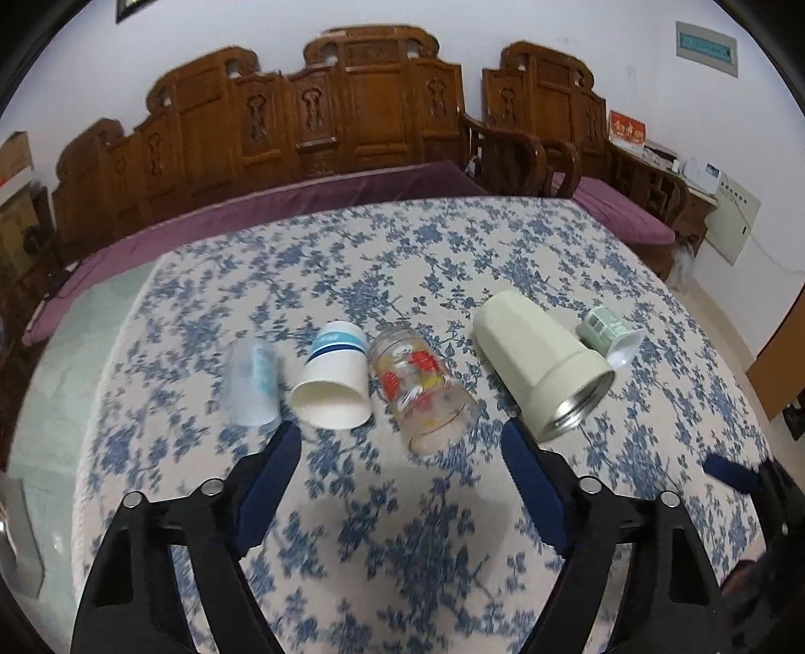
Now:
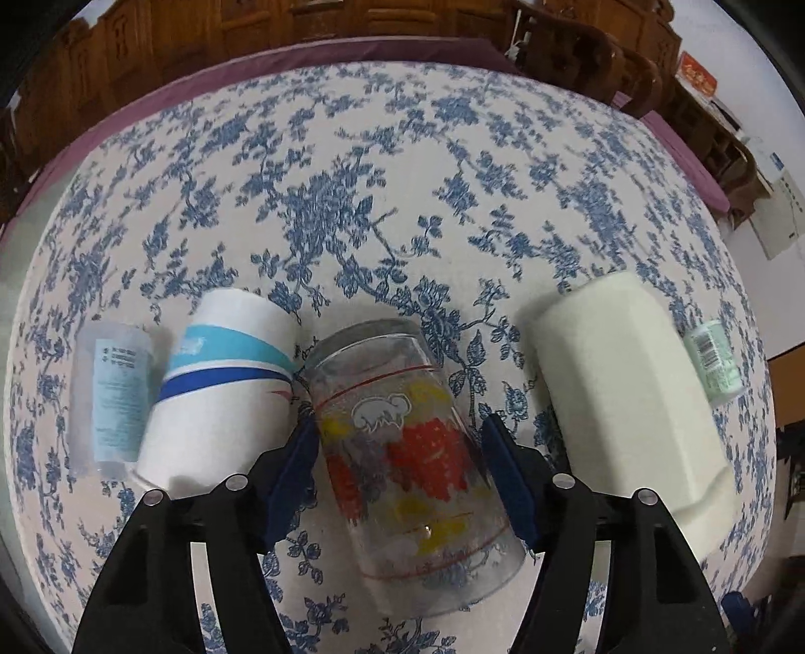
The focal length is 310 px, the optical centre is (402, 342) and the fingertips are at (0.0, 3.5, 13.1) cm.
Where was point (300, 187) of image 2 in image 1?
[347, 288]
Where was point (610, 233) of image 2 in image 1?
[528, 285]
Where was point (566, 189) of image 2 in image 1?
[498, 268]
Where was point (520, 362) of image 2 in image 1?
[474, 354]
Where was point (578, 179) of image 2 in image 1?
[507, 260]
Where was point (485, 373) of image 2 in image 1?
[455, 359]
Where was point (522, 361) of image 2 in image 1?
[475, 353]
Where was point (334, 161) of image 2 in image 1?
[363, 274]
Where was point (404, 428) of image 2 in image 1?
[412, 352]
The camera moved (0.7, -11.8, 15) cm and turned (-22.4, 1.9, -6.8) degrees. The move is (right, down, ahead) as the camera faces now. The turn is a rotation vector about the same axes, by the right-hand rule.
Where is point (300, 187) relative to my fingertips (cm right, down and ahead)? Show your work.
In image 1: (347, 288)
Lens distortion: too large to triangulate
Estimated depth ≈ 19.5 cm
Right of the camera ≈ -7.4 cm
Down from the camera ≈ -11.2 cm
From the fingertips = (right, down, depth) - fingertips = (-7.4, -11.2, 19.5) - (0.0, 3.5, 13.1) = (-7.4, -14.7, 6.4) cm
Would the fingertips close on that exact spot? no
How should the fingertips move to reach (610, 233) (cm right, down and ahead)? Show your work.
In image 1: (528, 285)
Lens distortion: too large to triangulate
Estimated depth ≈ 20.8 cm
Right of the camera ≈ 17.7 cm
Down from the camera ≈ -9.3 cm
From the fingertips = (right, down, depth) - fingertips = (17.7, -9.3, 20.8) - (0.0, 3.5, 13.1) = (17.7, -12.8, 7.7) cm
Would the fingertips close on that exact spot? no
